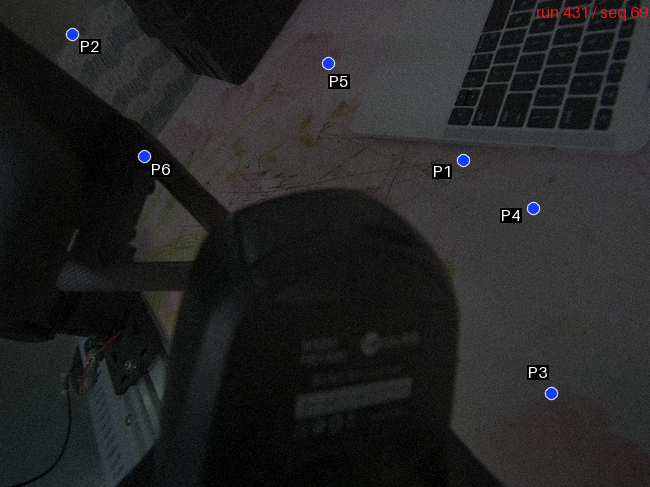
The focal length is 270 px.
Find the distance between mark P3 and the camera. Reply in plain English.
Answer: Mark P3 appears at a camera distance of 17.1 cm.
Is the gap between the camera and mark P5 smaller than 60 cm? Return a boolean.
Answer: true
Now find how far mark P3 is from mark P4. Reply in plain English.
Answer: Mark P4 and mark P3 sit about 11.2 cm from each other.
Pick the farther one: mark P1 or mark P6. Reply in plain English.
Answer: Between mark P1 and mark P6, the object deeper in the scene is mark P1.
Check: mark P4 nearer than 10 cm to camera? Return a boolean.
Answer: false
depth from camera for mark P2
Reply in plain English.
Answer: The distance between the lens and mark P2 is 40.0 cm.
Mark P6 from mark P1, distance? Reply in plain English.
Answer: Mark P6 and mark P1 sit about 23.8 cm from each other.
